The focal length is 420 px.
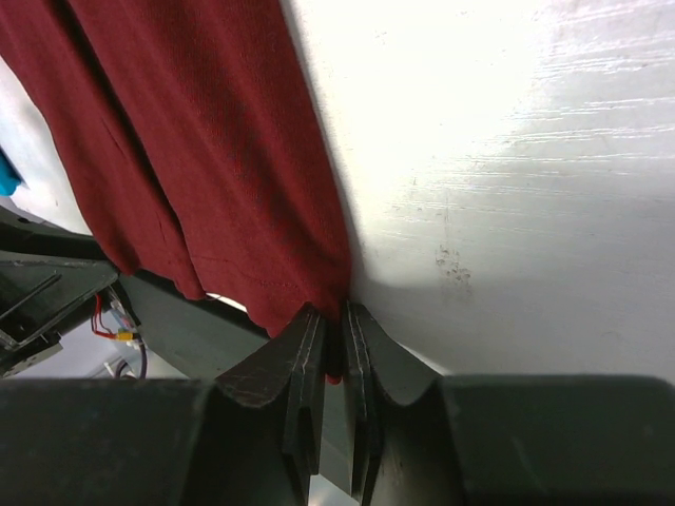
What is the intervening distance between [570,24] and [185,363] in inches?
16.33

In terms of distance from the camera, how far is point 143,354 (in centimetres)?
54.0

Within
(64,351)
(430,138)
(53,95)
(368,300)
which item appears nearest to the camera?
(430,138)

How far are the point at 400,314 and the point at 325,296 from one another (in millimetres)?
25

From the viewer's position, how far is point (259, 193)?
0.424 feet

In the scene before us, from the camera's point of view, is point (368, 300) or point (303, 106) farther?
point (368, 300)

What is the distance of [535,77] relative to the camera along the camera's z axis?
6.8 centimetres

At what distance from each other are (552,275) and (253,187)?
87 mm

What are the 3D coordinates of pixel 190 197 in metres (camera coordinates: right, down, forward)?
(-0.062, -0.023, 0.177)

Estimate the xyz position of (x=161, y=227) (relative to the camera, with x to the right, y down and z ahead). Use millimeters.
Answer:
(-92, -13, 219)

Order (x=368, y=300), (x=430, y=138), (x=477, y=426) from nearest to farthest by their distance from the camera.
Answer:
(x=477, y=426) < (x=430, y=138) < (x=368, y=300)

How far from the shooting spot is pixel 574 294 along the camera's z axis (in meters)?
0.086

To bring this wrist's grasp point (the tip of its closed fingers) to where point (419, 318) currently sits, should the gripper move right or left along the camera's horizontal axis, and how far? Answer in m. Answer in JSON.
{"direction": "right", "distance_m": 0.028}

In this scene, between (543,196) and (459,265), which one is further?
(459,265)

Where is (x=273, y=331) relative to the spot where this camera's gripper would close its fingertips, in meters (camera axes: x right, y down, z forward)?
(-0.024, 0.016, 0.030)

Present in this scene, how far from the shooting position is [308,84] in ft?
0.338

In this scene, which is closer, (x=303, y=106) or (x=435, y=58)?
(x=435, y=58)

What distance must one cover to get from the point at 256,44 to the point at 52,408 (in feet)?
0.312

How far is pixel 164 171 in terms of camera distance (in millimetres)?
182

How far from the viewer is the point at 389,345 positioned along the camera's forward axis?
9.7 centimetres

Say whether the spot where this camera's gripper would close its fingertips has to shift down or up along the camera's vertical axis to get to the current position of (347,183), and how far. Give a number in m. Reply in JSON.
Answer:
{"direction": "up", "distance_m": 0.037}

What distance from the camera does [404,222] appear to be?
0.351 ft

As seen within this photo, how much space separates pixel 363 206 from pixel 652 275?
0.066 metres

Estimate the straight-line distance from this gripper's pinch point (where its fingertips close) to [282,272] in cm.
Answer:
2.0

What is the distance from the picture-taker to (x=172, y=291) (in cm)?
30.5

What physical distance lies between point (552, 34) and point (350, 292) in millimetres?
96

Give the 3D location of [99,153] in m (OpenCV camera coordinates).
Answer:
(-0.131, -0.055, 0.230)
